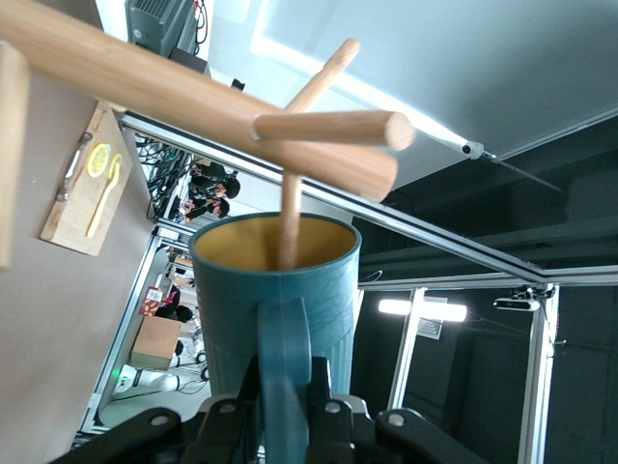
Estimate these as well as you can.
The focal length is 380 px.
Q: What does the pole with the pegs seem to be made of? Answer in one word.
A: Wood
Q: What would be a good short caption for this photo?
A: A robot gripper holds a mug beside a rack with pegs in a workshop.
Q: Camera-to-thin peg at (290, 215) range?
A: Approximately 0.6 ft.
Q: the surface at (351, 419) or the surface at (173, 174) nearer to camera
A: The surface at (351, 419).
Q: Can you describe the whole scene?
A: A dark gripper holds a blue-green mug with a yellowish inside, close to a pole with pegs sticking out of it. The view is tilted, with a board holding a few small items on a plain surface to the left. Metal framing, bright lights, cables and people are visible in the background.
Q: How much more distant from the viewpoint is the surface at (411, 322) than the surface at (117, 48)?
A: Approximately 5.1 ft.
